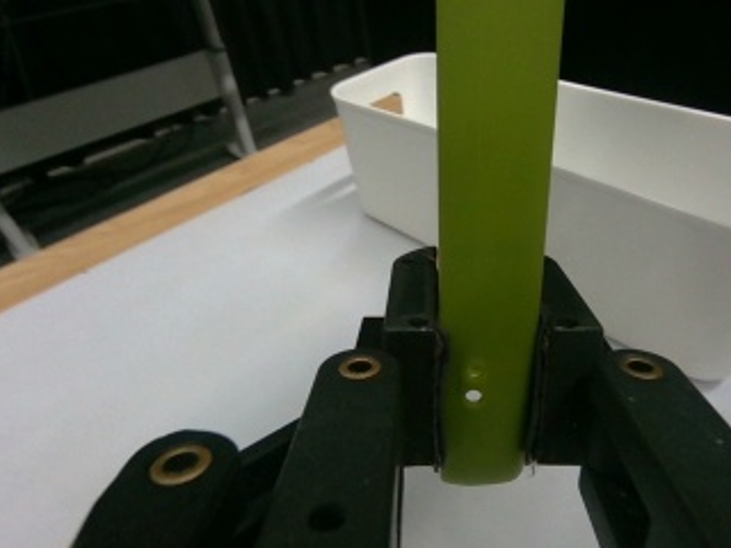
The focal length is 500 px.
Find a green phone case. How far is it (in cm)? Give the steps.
Location: (499, 215)
Edges: (437, 243), (544, 243)
Apparent size = 544 - 437 = 107 px
Actual size ≈ 1.6 cm
Depth = focal length × actual size / apparent size = 500 × 1.6 / 107 = 7.5 cm
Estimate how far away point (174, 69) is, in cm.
154.8
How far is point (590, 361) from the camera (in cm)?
7.9
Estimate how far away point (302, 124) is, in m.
2.089
